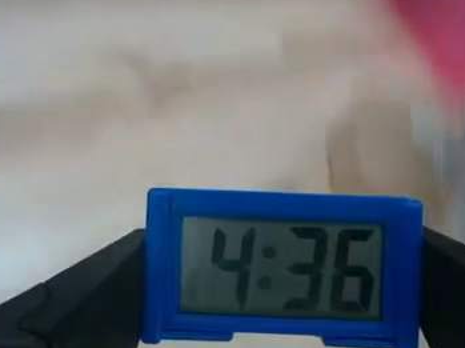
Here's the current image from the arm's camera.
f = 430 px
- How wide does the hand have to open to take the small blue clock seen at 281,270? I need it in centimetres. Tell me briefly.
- The real width of the small blue clock seen at 281,270 is roughly 2.9 centimetres.
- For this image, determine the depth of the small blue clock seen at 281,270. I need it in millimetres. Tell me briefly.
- The small blue clock seen at 281,270 is at a depth of 91 millimetres.
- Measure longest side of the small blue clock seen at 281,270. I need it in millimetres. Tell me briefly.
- End to end, the small blue clock seen at 281,270 spans about 58 millimetres.
